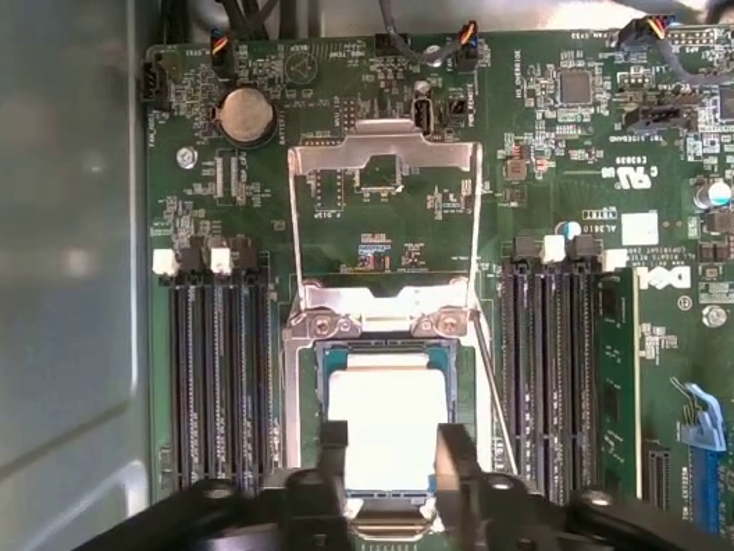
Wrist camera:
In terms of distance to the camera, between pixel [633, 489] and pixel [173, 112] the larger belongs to pixel [173, 112].
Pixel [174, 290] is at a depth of 7.9in.
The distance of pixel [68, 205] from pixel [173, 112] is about 2.6in.
